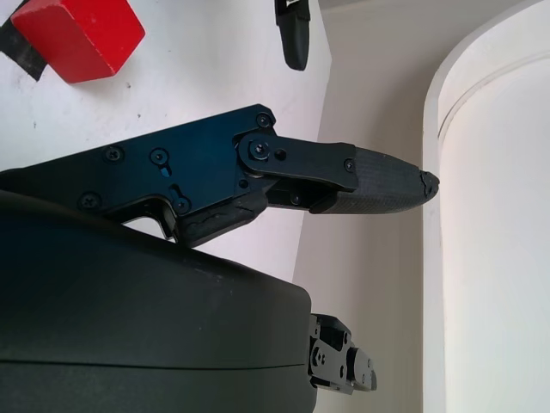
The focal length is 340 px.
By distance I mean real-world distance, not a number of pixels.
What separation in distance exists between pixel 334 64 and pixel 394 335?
37.61 inches

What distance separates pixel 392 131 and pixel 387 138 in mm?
32

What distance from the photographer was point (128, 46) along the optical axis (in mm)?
229

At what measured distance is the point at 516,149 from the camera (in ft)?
3.050

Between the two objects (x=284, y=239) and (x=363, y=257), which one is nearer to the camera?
(x=284, y=239)

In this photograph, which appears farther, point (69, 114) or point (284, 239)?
point (284, 239)

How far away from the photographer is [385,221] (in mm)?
952

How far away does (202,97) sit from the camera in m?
0.399

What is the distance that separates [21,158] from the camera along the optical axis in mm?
214

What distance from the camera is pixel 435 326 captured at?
2.223 ft

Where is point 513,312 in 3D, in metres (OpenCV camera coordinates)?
(0.526, 0.239, 0.760)

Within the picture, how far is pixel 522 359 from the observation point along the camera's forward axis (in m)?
0.717

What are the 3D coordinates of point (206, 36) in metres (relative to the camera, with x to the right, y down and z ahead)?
(-0.090, -0.203, 0.398)

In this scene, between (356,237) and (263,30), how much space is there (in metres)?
0.607

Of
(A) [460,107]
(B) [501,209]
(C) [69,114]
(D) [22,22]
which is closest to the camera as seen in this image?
(D) [22,22]

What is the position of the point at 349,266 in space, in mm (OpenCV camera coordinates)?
(185, 162, 931)

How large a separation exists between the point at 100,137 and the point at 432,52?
1174mm

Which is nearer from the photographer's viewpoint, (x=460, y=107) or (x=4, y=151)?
(x=4, y=151)

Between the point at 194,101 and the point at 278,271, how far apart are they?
0.402 meters

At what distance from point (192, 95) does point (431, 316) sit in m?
0.618

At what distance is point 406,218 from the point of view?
935 millimetres

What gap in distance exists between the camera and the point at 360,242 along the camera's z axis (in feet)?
3.113

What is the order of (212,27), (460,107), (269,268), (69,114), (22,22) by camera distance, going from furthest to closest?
(460,107) → (269,268) → (212,27) → (69,114) → (22,22)
